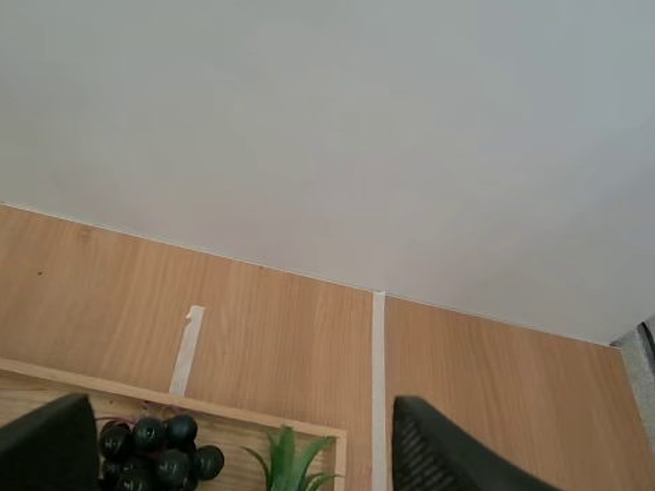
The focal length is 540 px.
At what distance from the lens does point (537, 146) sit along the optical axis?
37.6 centimetres

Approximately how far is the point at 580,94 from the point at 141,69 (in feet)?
0.918

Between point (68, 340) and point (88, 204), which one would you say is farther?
point (88, 204)

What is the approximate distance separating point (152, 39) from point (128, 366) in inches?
9.24

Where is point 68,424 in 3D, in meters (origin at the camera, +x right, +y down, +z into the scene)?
(-0.050, 0.034, 0.098)

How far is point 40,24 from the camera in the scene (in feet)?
1.066

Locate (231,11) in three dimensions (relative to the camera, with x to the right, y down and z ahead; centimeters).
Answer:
(-5.6, -13.6, 31.3)

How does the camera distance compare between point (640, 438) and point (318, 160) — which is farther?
point (640, 438)

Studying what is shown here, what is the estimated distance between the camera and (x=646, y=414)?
0.510 m

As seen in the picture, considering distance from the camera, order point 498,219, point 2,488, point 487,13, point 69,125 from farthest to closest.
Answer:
1. point 498,219
2. point 69,125
3. point 487,13
4. point 2,488

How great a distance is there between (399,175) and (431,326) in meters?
0.173

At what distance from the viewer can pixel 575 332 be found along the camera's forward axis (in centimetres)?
54.8

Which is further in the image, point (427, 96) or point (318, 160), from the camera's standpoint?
point (318, 160)

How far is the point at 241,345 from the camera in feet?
1.434

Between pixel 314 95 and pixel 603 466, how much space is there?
403 millimetres

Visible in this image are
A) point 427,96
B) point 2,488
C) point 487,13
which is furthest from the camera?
point 427,96

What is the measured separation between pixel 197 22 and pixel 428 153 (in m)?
0.176

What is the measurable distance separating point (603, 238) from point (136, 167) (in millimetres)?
379

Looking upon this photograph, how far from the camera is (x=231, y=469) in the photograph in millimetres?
366

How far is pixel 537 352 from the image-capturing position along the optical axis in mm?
527

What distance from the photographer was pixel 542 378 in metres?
0.508

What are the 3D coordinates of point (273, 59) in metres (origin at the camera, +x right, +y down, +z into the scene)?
(-0.034, -0.115, 0.336)

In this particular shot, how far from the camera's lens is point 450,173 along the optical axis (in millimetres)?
399
